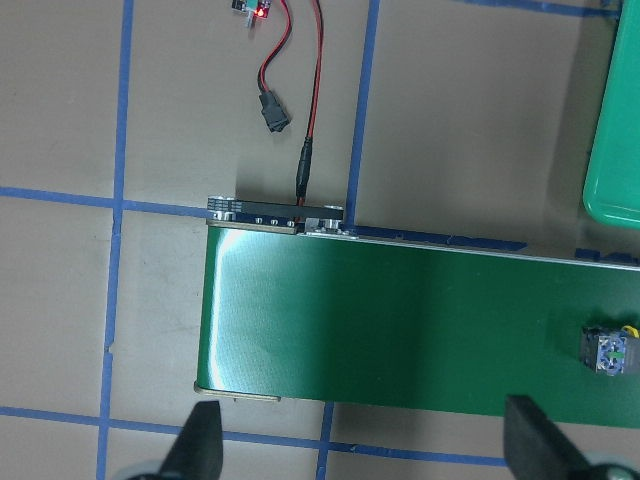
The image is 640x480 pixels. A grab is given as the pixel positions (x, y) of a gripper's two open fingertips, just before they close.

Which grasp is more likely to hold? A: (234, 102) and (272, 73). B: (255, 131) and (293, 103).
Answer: B

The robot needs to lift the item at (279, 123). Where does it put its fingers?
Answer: [[254, 123], [289, 101]]

